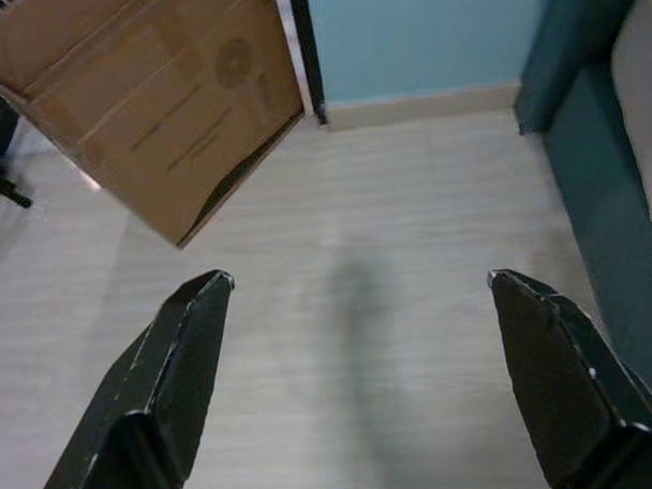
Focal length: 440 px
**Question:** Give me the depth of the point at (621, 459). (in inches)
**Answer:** ~2.6 in

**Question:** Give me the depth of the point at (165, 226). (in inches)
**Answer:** ~33.3 in

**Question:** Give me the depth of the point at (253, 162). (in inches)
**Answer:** ~37.8 in

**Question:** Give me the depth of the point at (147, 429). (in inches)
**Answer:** ~2.6 in

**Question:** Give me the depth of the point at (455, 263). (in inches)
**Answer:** ~32.5 in

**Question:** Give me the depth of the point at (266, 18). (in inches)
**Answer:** ~29.5 in

